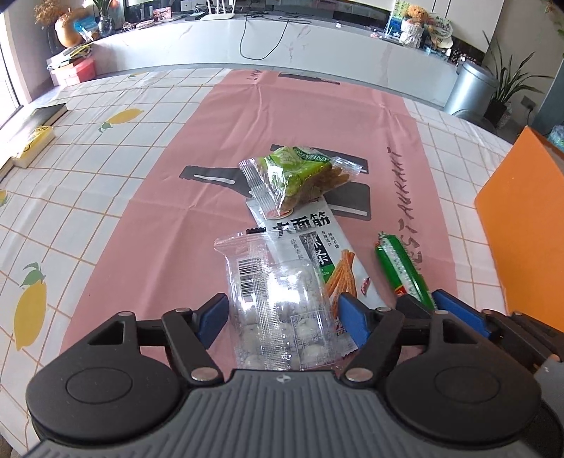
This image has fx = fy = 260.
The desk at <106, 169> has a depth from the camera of 0.229 meters.
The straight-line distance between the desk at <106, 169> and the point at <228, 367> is 0.235 meters.
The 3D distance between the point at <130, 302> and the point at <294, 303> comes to 0.115 meters.
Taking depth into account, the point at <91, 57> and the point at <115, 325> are 2.275 meters apart.
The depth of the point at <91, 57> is 1.225 meters.
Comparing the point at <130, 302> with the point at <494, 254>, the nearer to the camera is the point at <130, 302>.
